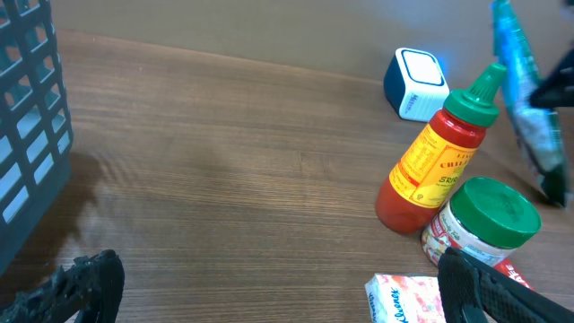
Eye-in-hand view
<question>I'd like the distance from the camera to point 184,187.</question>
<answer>31.0 cm.</answer>
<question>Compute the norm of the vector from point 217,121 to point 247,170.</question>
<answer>10.6 cm.</answer>
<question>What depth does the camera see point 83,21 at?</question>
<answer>52.2 cm.</answer>
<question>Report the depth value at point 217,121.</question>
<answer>41.0 cm.</answer>
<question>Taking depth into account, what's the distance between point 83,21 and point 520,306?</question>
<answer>68.6 cm.</answer>
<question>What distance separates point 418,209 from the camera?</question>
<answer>28.6 cm.</answer>
